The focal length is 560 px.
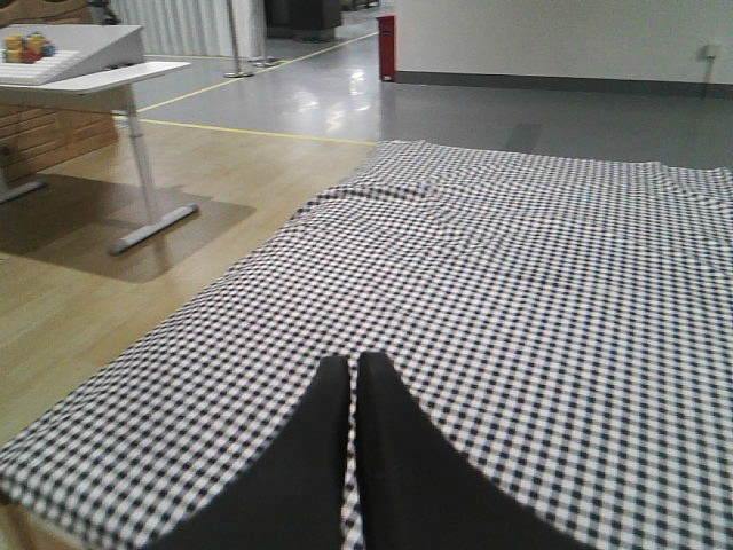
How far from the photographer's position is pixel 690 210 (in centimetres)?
128.2

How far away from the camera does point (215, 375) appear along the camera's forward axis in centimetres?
83.3

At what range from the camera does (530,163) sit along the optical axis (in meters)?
1.603

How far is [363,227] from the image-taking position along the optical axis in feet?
4.164

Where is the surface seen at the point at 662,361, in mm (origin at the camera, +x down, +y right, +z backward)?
(160, 445, -821)

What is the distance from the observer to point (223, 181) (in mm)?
2806

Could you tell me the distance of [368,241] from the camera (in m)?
1.203

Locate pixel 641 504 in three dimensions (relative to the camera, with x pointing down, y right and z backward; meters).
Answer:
(0.274, 0.311, -0.614)

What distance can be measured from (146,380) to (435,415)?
416 millimetres

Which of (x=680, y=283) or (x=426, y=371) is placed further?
(x=680, y=283)

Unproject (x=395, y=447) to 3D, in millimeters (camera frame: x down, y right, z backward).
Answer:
(28, 6, -81)

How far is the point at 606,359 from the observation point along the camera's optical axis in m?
0.828

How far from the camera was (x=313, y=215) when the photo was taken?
1338 millimetres

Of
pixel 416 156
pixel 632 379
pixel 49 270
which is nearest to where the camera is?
pixel 632 379

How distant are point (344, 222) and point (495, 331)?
19.81 inches

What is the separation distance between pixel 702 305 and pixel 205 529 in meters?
1.068

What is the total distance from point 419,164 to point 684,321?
0.878 meters

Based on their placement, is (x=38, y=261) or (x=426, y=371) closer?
(x=426, y=371)

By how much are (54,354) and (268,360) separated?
1.016m

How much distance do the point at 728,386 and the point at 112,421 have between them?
82.9 centimetres

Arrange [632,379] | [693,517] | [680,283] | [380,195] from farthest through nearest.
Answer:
1. [380,195]
2. [680,283]
3. [632,379]
4. [693,517]

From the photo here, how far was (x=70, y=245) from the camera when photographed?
2193mm

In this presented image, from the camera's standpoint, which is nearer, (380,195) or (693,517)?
(693,517)
